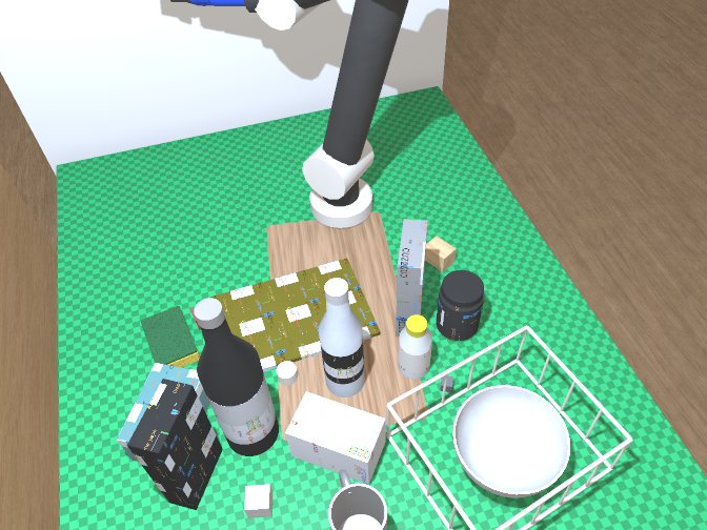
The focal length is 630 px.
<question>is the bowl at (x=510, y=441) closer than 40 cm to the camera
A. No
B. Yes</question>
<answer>A</answer>
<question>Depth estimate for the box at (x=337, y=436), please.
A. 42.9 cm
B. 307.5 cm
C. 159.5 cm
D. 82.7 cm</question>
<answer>D</answer>
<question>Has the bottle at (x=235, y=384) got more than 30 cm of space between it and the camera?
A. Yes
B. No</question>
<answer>A</answer>
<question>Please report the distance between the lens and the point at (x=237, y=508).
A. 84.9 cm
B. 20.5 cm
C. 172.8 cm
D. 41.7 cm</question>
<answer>A</answer>
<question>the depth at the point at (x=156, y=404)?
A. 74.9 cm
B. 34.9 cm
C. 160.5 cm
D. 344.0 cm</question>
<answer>A</answer>
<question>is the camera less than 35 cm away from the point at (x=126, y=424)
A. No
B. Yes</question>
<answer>A</answer>
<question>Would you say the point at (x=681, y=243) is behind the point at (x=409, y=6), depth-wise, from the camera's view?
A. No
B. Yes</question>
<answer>B</answer>
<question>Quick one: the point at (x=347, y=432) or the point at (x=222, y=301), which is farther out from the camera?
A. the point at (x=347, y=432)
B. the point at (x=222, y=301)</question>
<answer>B</answer>
